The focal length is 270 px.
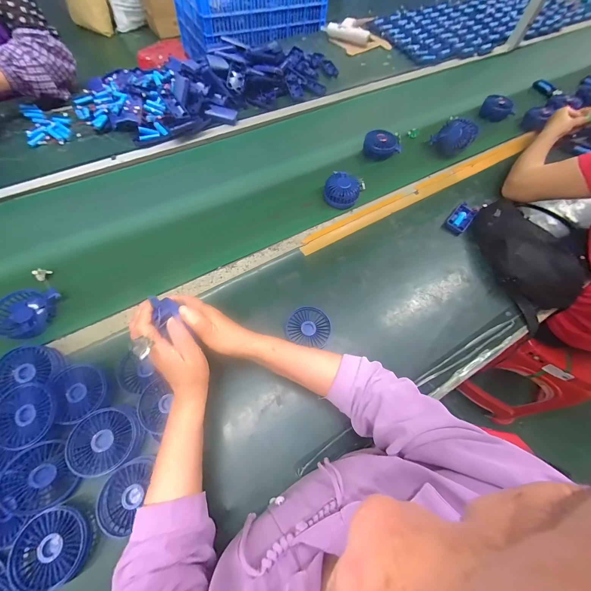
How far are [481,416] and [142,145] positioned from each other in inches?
60.54

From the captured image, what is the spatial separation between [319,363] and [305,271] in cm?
23.7

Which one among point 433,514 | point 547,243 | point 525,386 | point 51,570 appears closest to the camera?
point 433,514

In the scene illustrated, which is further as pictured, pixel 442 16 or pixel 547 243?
pixel 442 16

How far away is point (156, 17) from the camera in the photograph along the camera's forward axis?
6.219ft

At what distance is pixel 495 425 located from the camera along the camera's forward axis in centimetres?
113.3

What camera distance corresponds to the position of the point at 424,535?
0.661 feet

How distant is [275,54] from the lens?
2.565ft

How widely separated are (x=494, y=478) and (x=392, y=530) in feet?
0.299

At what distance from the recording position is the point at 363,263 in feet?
1.896

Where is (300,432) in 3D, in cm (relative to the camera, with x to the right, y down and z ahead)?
(0.9, 23.0, 44.6)

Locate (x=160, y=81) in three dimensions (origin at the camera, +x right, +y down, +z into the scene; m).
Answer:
(-0.364, -0.576, 0.715)

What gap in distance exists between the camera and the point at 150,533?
11.62 inches

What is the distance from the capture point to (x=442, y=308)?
0.549 metres

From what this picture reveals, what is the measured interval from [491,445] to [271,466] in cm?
31.0

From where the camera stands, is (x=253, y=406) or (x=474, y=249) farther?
(x=474, y=249)

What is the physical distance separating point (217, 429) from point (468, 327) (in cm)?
49.5

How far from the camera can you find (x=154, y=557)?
0.934 feet

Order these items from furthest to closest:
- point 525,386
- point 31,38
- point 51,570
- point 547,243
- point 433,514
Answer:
point 525,386 → point 31,38 → point 547,243 → point 51,570 → point 433,514

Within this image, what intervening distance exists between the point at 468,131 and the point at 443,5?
0.780 metres

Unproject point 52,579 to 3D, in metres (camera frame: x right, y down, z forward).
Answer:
(-0.315, 0.369, 0.345)

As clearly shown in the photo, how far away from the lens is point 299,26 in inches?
45.21

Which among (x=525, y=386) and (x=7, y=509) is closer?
(x=7, y=509)
